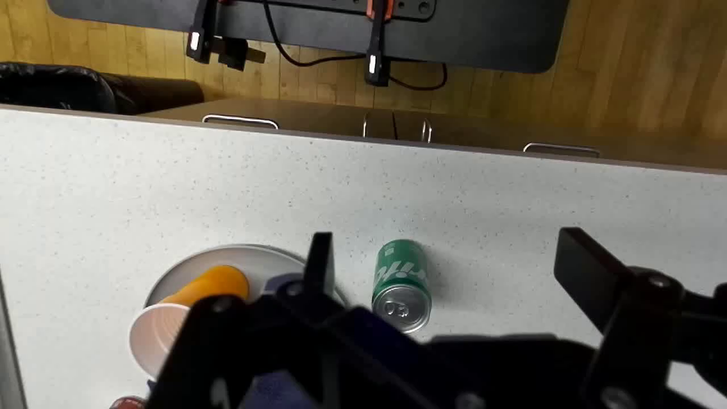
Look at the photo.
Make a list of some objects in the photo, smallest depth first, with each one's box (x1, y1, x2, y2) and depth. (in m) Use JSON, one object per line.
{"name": "green soda can", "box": [372, 240, 432, 333], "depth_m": 0.377}
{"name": "orange cup", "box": [129, 265, 249, 379], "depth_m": 0.394}
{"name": "gray plate", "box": [145, 244, 346, 307], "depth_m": 0.483}
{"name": "black trash bin", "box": [0, 62, 204, 115], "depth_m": 0.793}

